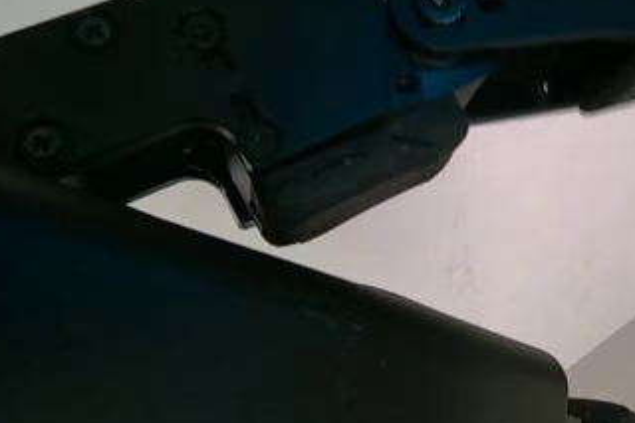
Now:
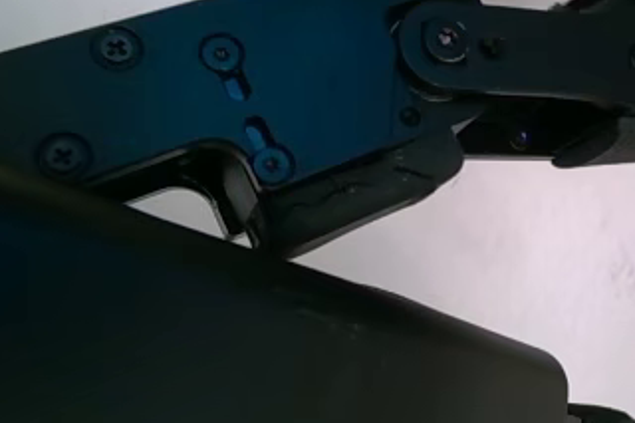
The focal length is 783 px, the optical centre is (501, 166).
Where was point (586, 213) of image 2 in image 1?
[443, 208]
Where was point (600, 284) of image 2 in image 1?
[437, 273]
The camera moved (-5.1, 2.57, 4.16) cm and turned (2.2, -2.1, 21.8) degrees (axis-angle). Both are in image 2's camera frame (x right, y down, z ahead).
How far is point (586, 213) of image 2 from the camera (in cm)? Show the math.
Same point in image 1: (443, 208)
Lens distortion: small
Corrected for the turn = (443, 208) rotated by (-2.2, 2.1, -21.8) degrees = (496, 251)
Parallax in x = 496 - 586 = -90 px
Pixels from centre = 496 - 501 = -5 px
Depth = (focal length · move right - pixels from centre · move ahead) / parallax = (783 · (-5.1) - (-5) · 4.16) / (-90) = (-3993.3 - (-20.8)) / (-90) = -3972.5 / (-90) = 44.1 cm
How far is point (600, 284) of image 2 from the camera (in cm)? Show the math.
Same point in image 1: (437, 273)
Lens distortion: small
Corrected for the turn = (437, 273) rotated by (-2.2, 2.1, -21.8) degrees = (515, 314)
Parallax in x = 515 - 600 = -85 px
Pixels from centre = 515 - 501 = 14 px
Depth = (focal length · move right - pixels from centre · move ahead) / parallax = (783 · (-5.1) - 14 · 4.16) / (-85) = (-3993.3 - 58.24) / (-85) = -4051.54 / (-85) = 47.7 cm
